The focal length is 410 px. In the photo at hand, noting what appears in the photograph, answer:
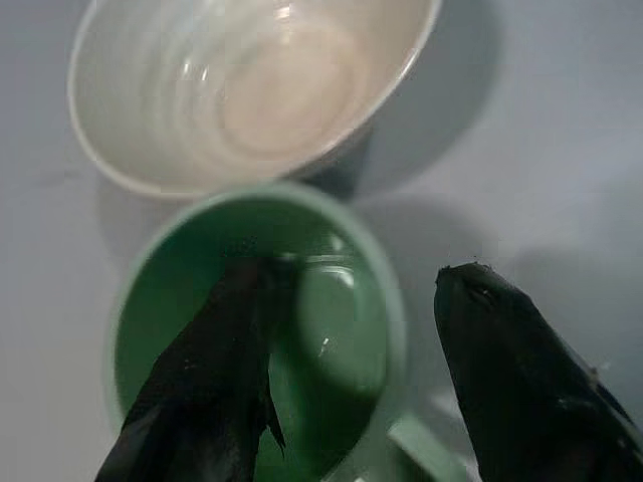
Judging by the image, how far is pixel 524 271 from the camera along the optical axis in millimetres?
153

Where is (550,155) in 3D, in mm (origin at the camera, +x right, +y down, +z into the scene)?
(89, -35, 162)

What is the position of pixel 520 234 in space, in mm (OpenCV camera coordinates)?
(75, -3, 157)

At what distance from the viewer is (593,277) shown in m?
0.15

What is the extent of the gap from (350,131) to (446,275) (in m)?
0.07

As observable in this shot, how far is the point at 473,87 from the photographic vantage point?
17.5 centimetres

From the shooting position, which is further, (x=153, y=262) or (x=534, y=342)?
(x=153, y=262)

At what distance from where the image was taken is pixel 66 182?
0.746ft

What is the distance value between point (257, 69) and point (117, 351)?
0.15 metres

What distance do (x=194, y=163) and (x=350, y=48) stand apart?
0.09 meters

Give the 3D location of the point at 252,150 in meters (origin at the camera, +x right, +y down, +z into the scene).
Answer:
(-0.034, -0.044, 0.195)

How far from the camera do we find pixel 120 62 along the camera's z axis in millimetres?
202

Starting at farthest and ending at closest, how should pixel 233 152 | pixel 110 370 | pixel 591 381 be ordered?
pixel 233 152
pixel 110 370
pixel 591 381

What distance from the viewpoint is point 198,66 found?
213mm

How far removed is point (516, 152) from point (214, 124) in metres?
0.14

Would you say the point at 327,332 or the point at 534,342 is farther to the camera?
the point at 327,332

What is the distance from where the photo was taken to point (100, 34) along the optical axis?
19.7 centimetres

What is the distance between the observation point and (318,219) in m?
0.13

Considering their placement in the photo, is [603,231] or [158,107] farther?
[158,107]

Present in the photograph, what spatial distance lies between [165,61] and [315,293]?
14.3 centimetres

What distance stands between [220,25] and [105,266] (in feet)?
0.45

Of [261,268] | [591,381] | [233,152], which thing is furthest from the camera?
[233,152]

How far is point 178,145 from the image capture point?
20.0cm
